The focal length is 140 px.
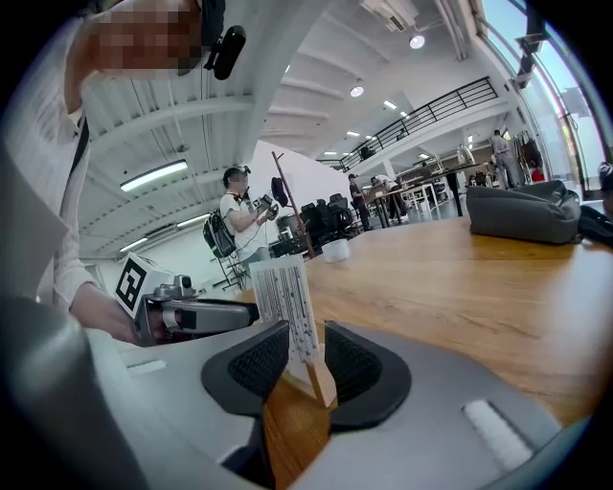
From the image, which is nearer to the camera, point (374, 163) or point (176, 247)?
point (176, 247)

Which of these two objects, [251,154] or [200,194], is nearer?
[251,154]

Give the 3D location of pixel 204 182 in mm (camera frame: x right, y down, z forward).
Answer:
(-2310, -1513, 2725)

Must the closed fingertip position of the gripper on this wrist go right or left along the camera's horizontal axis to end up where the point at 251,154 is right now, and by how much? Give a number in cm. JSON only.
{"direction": "left", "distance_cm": 106.7}

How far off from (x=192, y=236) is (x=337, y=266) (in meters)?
5.412

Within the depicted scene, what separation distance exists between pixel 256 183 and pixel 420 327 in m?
3.270

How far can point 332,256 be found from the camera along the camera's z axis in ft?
1.847

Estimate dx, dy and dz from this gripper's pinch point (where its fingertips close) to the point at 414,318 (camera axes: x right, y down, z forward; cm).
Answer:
(15.4, 4.2, 5.4)

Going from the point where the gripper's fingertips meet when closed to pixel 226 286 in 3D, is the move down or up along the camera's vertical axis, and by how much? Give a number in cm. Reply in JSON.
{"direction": "down", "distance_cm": 116.3}

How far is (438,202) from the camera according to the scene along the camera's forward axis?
3.407m

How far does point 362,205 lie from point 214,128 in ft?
10.894

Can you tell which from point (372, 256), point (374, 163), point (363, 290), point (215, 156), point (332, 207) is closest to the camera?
point (363, 290)

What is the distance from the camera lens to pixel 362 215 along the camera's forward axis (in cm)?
333.8

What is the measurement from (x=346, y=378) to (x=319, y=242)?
10.844ft

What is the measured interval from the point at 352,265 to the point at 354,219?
344.9cm

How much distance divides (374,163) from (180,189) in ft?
20.963

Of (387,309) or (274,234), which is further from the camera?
(274,234)

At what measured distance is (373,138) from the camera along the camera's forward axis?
4824 millimetres

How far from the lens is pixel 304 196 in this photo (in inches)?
134.85

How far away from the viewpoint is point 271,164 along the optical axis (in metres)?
3.010

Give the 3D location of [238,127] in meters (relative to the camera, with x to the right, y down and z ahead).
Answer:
(-1.117, -1.982, 1.831)

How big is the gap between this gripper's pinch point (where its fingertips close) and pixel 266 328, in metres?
0.026

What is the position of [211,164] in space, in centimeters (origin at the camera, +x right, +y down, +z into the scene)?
(-199.6, -178.1, 246.7)

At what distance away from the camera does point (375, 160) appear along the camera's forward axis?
15.979 ft

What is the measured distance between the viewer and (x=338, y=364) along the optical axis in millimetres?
76

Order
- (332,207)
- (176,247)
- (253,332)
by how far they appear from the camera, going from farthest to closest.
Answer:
1. (176,247)
2. (332,207)
3. (253,332)

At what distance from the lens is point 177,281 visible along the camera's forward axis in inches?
6.42
